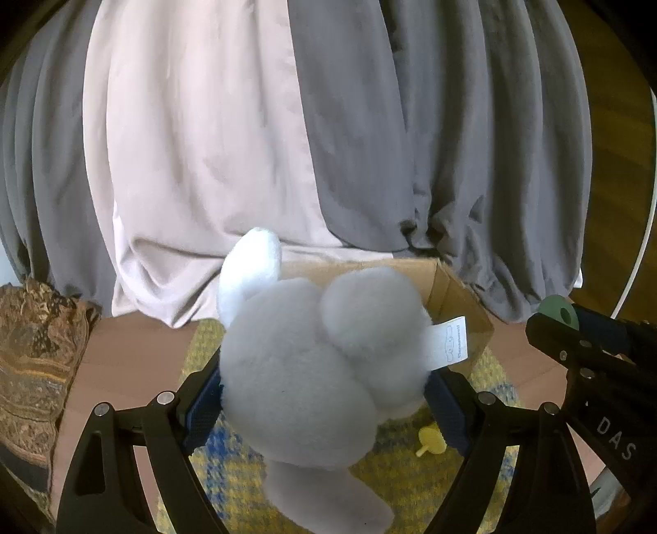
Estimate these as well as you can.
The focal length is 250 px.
Tell me the distance from the viewpoint to the spot at pixel (458,426). Reply in plain English.
Answer: Approximately 63 millimetres.
Estimate the camera's range to the spot at pixel (540,251). Reply in plain English.
Answer: Looks like 442 millimetres.
Which is farther out, the spot at pixel (332,92) or the spot at pixel (328,234)? Reply in plain English.
Answer: The spot at pixel (328,234), I'd say.
Tell me how far into the scene the spot at pixel (463,136) sits, measured from the camera. Reply in plain English.
Answer: Its depth is about 334 millimetres.
distance camera the spot at pixel (377,102)
Reply in plain English.
Answer: Roughly 332 millimetres.
